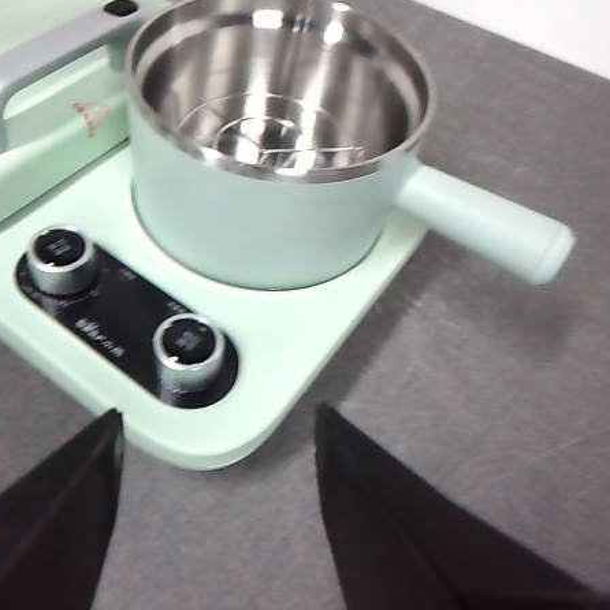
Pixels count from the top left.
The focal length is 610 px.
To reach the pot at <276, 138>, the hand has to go right.
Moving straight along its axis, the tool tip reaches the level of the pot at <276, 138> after 26.6 cm.
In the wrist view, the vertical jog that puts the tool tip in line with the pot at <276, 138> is 1.8 cm up.
